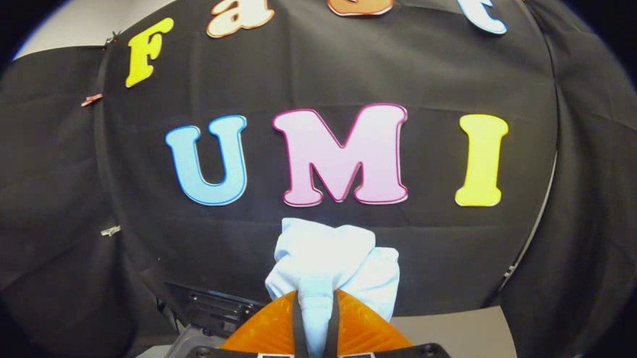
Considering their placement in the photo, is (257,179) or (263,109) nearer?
(263,109)

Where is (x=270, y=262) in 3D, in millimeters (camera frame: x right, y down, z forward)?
(-169, 332, 763)

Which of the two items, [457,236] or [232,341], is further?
[457,236]

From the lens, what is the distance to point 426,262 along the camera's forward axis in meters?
0.656

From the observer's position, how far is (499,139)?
0.522 metres

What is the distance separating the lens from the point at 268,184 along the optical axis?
2.267 ft

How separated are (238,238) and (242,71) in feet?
2.036

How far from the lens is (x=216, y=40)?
59.5 cm

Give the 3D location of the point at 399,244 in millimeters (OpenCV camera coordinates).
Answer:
(246, 224, 659)

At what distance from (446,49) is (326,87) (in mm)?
370

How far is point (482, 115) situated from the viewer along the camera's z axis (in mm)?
518

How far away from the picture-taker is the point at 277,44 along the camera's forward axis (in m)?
0.574

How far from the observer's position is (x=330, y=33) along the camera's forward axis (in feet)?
1.771

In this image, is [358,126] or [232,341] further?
[358,126]

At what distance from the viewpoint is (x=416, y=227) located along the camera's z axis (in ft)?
2.084

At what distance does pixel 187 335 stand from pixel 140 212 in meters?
0.649

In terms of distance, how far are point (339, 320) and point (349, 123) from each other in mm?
566

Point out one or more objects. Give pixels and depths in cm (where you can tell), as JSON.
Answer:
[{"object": "pale tabletop", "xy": [465, 346], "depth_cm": 23.7}, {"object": "bunched white cloth", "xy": [331, 263]}]
